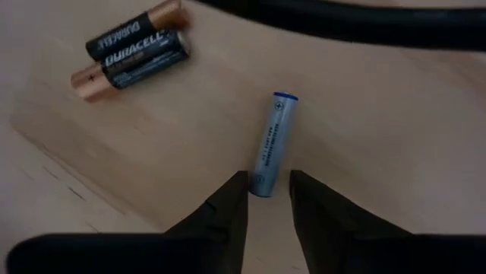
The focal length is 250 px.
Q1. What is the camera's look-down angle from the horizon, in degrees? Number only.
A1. 79

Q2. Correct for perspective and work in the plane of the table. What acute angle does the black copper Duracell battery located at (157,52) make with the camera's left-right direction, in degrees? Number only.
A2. 22

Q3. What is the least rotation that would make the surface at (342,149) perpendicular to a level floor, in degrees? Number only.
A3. 90

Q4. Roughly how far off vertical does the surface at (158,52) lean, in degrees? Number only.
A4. 67

